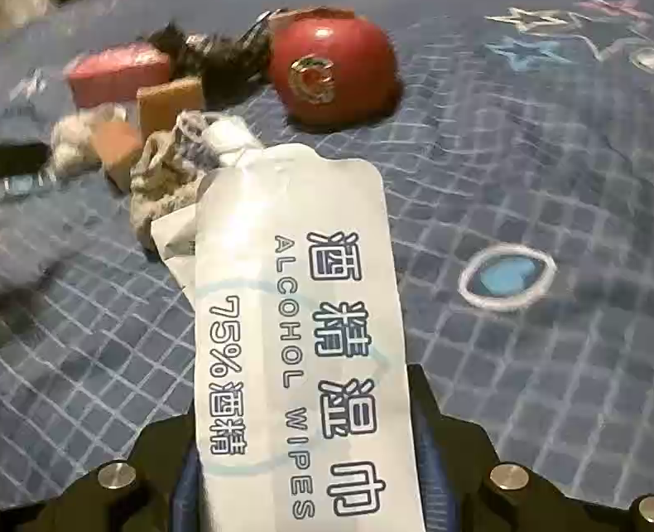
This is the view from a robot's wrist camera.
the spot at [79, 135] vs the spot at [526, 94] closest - the spot at [526, 94]
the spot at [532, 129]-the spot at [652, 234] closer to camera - the spot at [652, 234]
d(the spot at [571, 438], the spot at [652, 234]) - 3.9 inches
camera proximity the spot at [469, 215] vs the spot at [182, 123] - the spot at [469, 215]
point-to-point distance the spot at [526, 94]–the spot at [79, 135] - 11.9 inches
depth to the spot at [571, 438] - 5.1 inches
